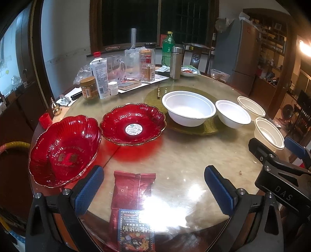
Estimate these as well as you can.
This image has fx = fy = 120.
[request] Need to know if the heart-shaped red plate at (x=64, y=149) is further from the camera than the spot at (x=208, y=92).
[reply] No.
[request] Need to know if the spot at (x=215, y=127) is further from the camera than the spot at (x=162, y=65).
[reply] No.
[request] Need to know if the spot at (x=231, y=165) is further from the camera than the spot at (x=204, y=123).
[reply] No.
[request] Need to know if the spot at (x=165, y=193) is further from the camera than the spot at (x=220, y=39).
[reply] No.
